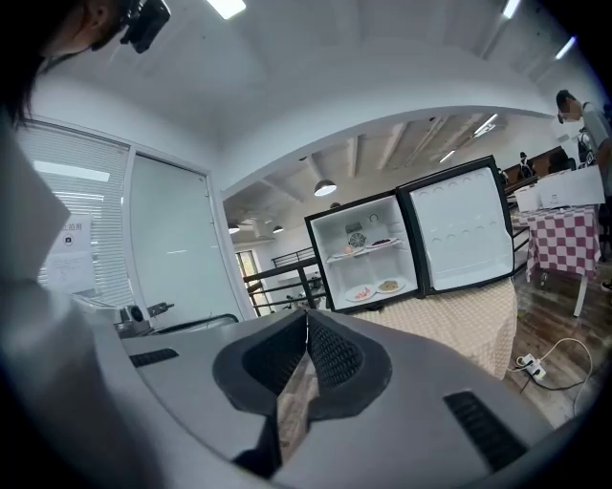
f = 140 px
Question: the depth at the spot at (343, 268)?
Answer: 82 centimeters

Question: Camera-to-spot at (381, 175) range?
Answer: 463 centimeters

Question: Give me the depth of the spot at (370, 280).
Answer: 78 centimeters

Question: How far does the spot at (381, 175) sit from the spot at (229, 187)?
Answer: 500 centimeters

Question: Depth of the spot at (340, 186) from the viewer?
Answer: 503 centimeters

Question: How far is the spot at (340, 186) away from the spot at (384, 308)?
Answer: 509 centimeters

